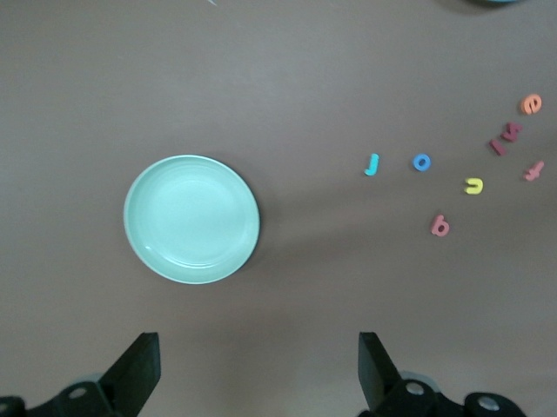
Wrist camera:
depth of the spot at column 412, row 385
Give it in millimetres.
about 104 mm

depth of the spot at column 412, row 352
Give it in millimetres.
about 585 mm

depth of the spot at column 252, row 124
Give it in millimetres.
about 493 mm

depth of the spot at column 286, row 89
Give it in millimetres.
about 483 mm

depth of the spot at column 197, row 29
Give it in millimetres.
about 461 mm

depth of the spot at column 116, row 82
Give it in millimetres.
about 473 mm

